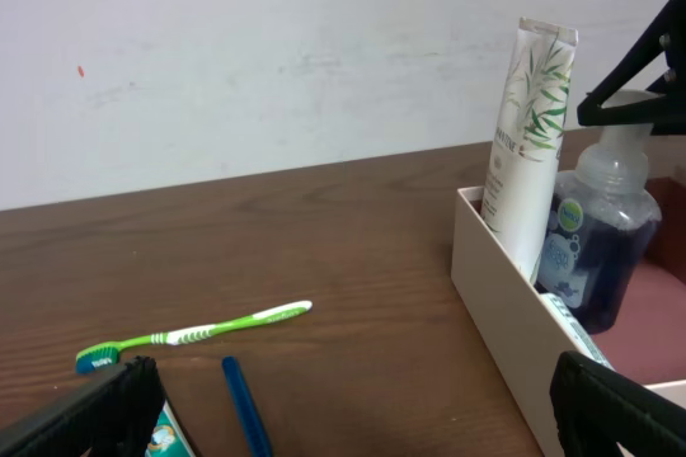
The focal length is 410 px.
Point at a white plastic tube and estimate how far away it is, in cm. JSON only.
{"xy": [518, 184], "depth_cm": 26.3}
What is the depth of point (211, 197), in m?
0.552
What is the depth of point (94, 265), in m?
0.437
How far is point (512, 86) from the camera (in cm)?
26.5
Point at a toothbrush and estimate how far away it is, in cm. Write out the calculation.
Pixel: (98, 356)
Endpoints: (76, 362), (306, 301)
Size in pixels = √((306 - 76)² + (362 - 301)²) = 238 px
True size ≈ 18.1 cm
Depth = focal length × true size / size in pixels = 410 × 18.1 / 238 = 31.2 cm
